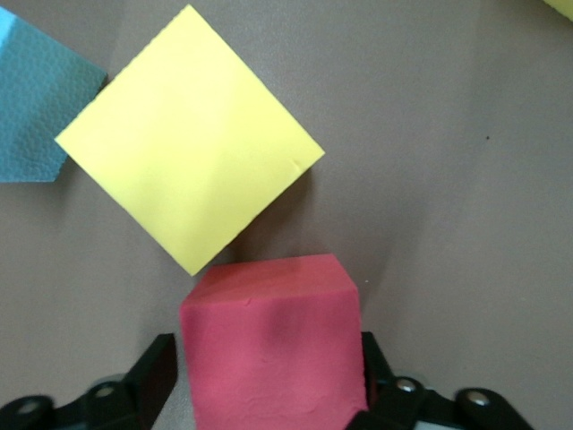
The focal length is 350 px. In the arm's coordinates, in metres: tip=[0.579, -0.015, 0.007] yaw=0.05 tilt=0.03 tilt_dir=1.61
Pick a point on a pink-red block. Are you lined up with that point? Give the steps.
Pink-red block: at (271, 327)
Spot straight below the gripper: (265, 342)
Gap right in the picture ≈ 0.004 m
Gap up in the picture ≈ 0.027 m
Picture right, in the arm's axes = (cos(yaw), sin(yaw)) = (cos(0.05), sin(0.05)) = (0.999, 0.050)
Picture up, in the arm's axes = (-sin(yaw), cos(yaw)) = (-0.050, 0.999)
Move = gap right × picture right + gap up × picture up = 0.004 × (0.999, 0.050) + 0.027 × (-0.050, 0.999) = (0.003, 0.027) m
Target = tip + move = (0.579, -0.015) + (0.003, 0.027) = (0.582, 0.012) m
Length of the move = √(0.003² + 0.027²) = 0.027 m
Lined up (within 0.02 m)? 0.027 ≥ 0.02, so no
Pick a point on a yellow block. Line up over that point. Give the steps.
Yellow block: at (185, 139)
Spot straight below the gripper: (265, 342)
Gap right in the picture ≈ -0.021 m
Gap up in the picture ≈ 0.089 m
Picture right, in the arm's axes = (cos(yaw), sin(yaw)) = (cos(0.05), sin(0.05)) = (0.999, 0.050)
Picture up, in the arm's axes = (-sin(yaw), cos(yaw)) = (-0.050, 0.999)
Move = gap right × picture right + gap up × picture up = -0.021 × (0.999, 0.050) + 0.089 × (-0.050, 0.999) = (-0.025, 0.088) m
Target = tip + move = (0.579, -0.015) + (-0.025, 0.088) = (0.554, 0.073) m
Length of the move = √((-0.025)² + 0.088²) = 0.091 m
Lined up before the move (within 0.02 m)? 0.091 ≥ 0.02, so no
